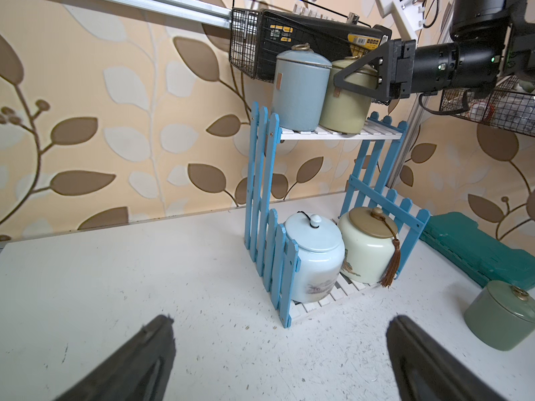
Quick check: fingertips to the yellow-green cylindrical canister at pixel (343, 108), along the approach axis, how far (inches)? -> 12.3
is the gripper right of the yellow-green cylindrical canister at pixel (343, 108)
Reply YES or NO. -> NO
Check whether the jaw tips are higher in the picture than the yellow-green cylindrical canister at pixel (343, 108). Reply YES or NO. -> NO
